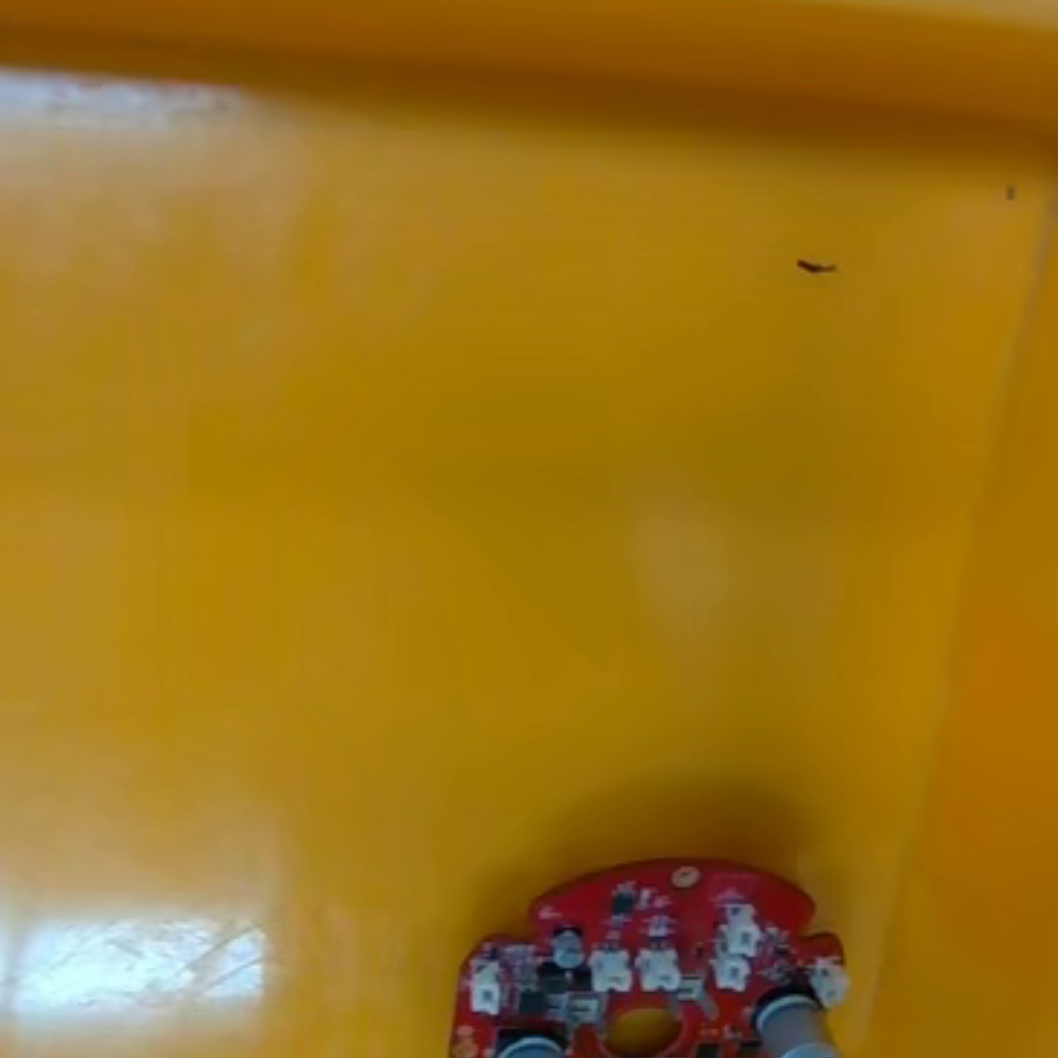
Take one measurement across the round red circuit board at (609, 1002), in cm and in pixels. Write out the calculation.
Physical size ~ 9.3 cm
Endpoints: (450, 1042), (839, 945)
Size in pixels = sqrt((839 - 450)**2 + (1042 - 945)**2) = 401 px
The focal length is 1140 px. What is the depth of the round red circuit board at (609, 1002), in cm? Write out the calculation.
Distance = focal length * physical size / size in pixels = 1140 * 9.3 / 401 = 26.4 cm
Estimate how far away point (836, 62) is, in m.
0.172
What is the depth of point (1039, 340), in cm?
22.6
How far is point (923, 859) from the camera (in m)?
0.270
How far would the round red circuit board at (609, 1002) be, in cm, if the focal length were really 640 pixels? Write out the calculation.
Distance = focal length * physical size / size in pixels = 640 * 9.3 / 401 = 14.8 cm
